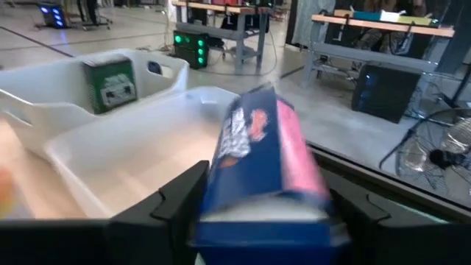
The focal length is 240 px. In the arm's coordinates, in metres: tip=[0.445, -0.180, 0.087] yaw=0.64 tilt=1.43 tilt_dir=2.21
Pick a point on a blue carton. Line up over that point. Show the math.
Blue carton: pixel (261, 165)
Spot straight below the gripper: (257, 171)
Gap right in the image ≈ -0.002 m
Gap up in the image ≈ -0.025 m (measured in the arm's xy plane; from this camera angle, the point appears above the landing spot)
Image right, in the arm's axes = (cos(yaw), sin(yaw)) = (cos(0.64), sin(0.64)) = (0.802, 0.597)
Image up, in the arm's axes = (-sin(yaw), cos(yaw)) = (-0.597, 0.802)
Move = gap right * image right + gap up * image up = -0.002 * (0.802, 0.597) + (-0.025) * (-0.597, 0.802) = (0.013, -0.021) m
Target = tip + move = (0.445, -0.180) + (0.013, -0.021) = (0.458, -0.201) m
Distance to move = sqrt(0.013^2 + (-0.021)^2) = 0.025 m
Already lined up (within 0.02 m)? 0.025 >= 0.02, so no
